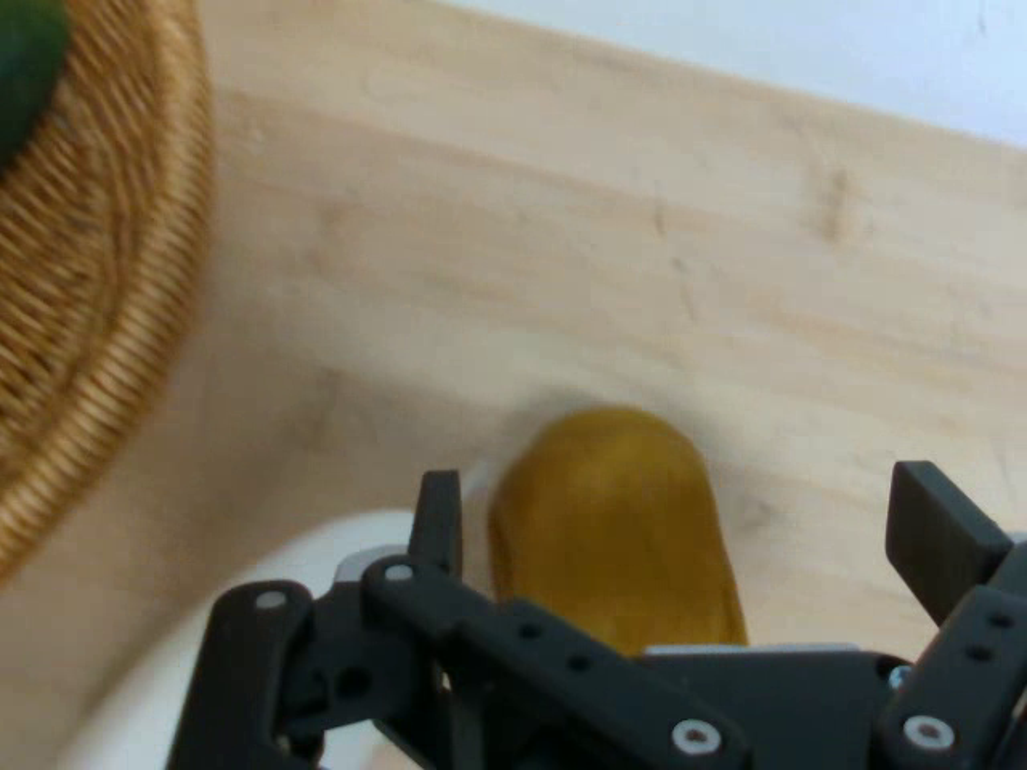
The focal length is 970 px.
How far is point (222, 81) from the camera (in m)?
0.287
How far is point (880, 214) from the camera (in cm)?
29.0
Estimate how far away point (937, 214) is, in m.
0.291
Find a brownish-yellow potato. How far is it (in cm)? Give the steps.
Location: (604, 528)
Opposite edges: (492, 548), (718, 520)
Size in pixels = √((718 − 492)² + (548 − 520)²) = 228 px
Actual size ≈ 5.5 cm
Distance from the camera = focal length × actual size ÷ size in pixels = 970 × 5.5 ÷ 228 = 23.4 cm
